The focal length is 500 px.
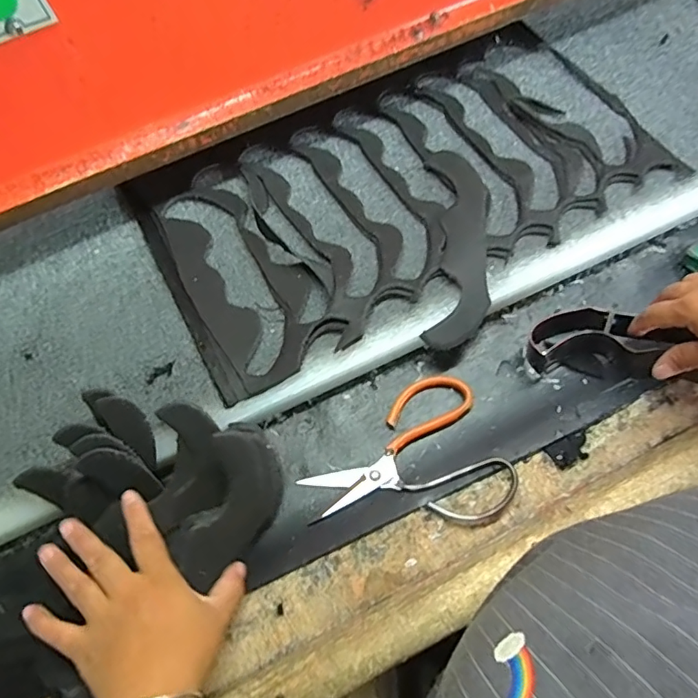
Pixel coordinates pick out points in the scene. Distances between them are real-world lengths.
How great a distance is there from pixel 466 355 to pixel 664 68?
443 mm

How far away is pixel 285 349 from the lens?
499mm

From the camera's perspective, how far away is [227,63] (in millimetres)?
481

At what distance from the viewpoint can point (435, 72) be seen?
619 mm

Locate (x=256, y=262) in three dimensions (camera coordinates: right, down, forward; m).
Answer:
(-0.100, -0.094, 0.539)

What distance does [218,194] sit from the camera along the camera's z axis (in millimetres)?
570

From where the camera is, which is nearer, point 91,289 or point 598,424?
point 598,424

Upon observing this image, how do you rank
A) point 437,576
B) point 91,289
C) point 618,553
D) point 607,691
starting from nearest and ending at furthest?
point 607,691 → point 618,553 → point 437,576 → point 91,289

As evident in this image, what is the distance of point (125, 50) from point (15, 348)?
30.9cm

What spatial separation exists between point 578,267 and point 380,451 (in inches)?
11.33

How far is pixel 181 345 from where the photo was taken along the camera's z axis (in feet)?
1.667

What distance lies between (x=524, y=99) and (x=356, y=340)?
0.365 meters

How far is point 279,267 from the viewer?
53.2 centimetres

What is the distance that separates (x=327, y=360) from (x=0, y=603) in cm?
34.4

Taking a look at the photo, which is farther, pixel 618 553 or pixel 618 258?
pixel 618 258

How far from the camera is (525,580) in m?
0.285

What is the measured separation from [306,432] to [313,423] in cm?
1.2

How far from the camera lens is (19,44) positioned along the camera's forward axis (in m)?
0.386

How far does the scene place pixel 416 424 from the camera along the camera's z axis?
0.499m

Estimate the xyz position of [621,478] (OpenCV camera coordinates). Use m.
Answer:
(0.233, 0.111, 0.438)

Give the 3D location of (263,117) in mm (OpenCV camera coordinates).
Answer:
(-90, -241, 520)

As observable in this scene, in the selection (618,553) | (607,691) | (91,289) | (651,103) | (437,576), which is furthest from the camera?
(651,103)

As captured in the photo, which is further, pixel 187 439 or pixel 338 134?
pixel 338 134
